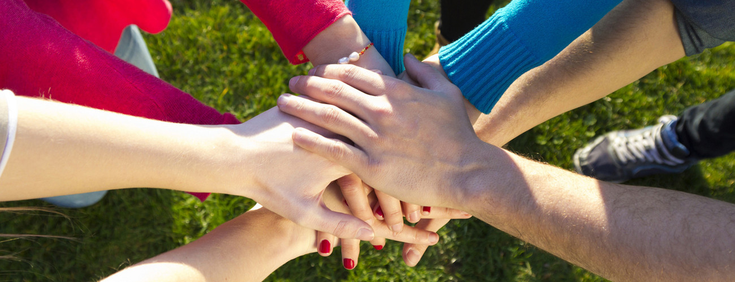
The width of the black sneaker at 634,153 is 106 millimeters.
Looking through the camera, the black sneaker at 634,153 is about 1162 millimeters away.
